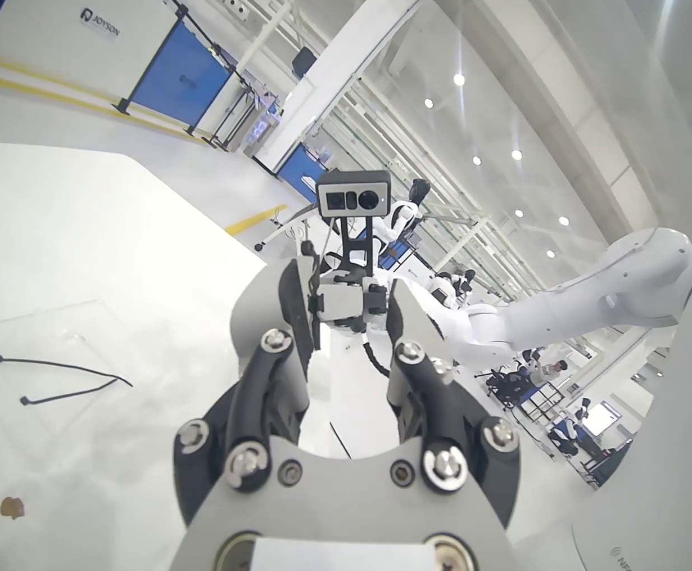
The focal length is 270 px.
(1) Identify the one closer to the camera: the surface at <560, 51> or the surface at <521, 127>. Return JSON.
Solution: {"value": "surface at <560, 51>"}
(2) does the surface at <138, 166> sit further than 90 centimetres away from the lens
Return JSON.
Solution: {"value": false}
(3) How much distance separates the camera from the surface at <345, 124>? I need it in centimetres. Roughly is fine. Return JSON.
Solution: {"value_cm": 529}
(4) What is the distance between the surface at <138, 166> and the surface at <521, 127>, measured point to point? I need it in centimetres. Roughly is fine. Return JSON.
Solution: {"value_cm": 541}
